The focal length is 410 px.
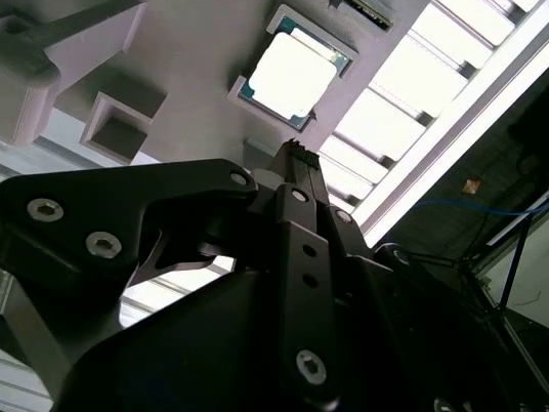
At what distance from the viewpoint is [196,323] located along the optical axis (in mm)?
72

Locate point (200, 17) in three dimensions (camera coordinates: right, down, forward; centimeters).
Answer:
(-4.4, -11.2, 23.7)

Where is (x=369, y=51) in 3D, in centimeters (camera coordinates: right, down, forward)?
(5.8, -9.5, 24.8)

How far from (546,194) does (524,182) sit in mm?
275

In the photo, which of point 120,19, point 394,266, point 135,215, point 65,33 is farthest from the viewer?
point 120,19

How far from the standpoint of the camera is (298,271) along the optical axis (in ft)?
0.29

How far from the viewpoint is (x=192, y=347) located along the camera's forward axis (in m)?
0.07

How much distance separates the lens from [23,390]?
17.92 inches

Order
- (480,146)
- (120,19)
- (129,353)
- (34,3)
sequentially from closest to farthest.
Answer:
(129,353), (120,19), (34,3), (480,146)

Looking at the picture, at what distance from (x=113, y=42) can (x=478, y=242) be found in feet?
4.61

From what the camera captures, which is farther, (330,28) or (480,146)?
(480,146)

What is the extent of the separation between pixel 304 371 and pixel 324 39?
21.2 cm

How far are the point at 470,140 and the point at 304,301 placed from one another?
0.26m

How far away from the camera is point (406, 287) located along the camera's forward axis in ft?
0.36

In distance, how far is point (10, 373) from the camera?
437 mm

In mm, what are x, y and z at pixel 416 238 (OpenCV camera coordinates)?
(481, 109, 1394)

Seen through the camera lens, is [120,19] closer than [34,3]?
Yes

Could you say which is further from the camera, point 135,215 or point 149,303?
point 149,303

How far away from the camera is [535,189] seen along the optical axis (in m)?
1.26

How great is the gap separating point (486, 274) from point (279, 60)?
1.30 metres

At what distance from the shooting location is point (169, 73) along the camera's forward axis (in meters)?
0.26

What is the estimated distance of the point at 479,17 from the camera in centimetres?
24.9

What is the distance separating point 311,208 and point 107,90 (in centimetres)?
16.6
